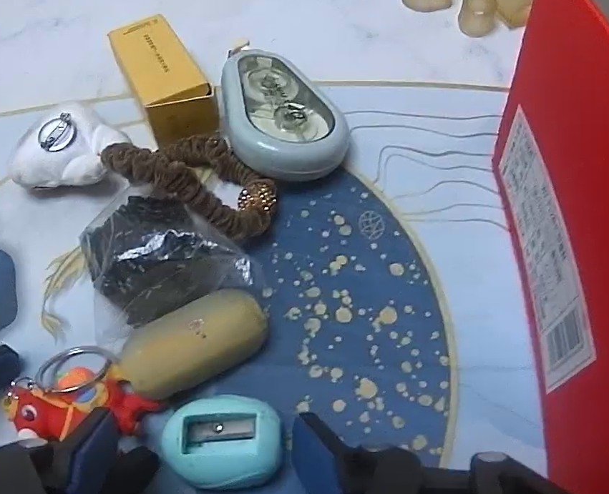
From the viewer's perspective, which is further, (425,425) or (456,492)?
(425,425)

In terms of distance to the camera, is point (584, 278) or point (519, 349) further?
point (519, 349)

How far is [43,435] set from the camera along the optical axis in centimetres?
16.0

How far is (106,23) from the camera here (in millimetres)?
311

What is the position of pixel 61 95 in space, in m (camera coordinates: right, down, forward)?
(-0.136, -0.091, 0.276)

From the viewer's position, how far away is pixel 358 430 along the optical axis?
17.7 centimetres

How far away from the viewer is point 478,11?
283mm

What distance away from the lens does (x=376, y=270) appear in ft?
0.687

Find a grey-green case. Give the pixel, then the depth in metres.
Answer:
[284,116], 0.225 metres

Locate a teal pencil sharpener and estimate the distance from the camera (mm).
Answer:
(223, 450), 156 mm

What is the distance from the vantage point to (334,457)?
0.101 metres

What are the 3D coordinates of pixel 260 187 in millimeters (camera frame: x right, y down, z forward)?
(-17, -24, 216)

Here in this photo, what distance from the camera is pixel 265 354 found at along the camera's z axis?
192 mm

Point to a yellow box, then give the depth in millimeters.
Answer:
[164,73], 230 millimeters

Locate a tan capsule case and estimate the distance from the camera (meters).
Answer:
(195,342), 0.174 meters

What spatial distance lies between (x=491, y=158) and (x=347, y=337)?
0.371 feet

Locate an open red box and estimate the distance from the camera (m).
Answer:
(599, 269), 0.140 m

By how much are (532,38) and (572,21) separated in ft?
0.102

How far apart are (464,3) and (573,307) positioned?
0.209 meters

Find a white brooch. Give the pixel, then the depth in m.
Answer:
(66, 153), 0.221 m

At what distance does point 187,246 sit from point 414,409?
99 millimetres

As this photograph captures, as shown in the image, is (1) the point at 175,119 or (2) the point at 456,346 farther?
(1) the point at 175,119

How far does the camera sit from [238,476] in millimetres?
154
